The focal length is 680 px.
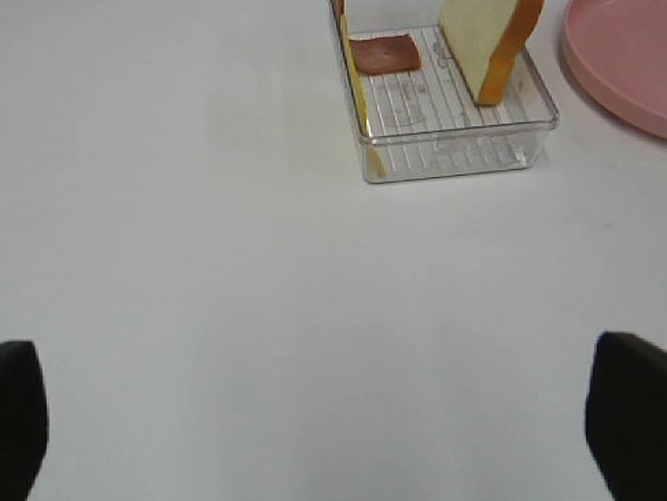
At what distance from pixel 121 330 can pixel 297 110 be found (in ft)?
0.710

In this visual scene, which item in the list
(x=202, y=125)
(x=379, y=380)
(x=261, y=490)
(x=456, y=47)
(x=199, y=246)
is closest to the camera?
(x=261, y=490)

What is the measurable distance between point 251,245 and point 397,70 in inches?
8.06

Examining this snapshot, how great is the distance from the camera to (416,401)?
0.377 metres

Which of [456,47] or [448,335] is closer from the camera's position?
[448,335]

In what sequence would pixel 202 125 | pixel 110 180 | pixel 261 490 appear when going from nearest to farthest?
pixel 261 490, pixel 110 180, pixel 202 125

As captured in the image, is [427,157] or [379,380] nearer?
[379,380]

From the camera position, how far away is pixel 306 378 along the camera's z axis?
15.12 inches

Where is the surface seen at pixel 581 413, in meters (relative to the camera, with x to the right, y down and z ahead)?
(0.132, 0.087, 0.374)

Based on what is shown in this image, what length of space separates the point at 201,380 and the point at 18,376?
0.917ft

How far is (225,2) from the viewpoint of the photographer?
0.601 metres

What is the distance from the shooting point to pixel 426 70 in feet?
1.788

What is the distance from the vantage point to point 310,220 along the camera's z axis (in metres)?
0.452

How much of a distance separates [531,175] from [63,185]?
0.328 m

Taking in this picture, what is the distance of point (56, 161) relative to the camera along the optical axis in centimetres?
48.2

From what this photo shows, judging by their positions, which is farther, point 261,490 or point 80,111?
point 80,111

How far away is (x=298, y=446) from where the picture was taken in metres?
0.362

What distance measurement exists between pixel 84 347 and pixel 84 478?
0.075 meters

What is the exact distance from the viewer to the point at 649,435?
10.6 cm

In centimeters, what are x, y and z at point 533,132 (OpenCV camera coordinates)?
(13.2, -7.8, 44.9)

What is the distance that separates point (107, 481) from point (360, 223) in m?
0.214

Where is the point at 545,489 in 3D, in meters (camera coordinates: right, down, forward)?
(0.105, 0.118, 0.350)

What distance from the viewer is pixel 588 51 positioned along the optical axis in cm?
55.1
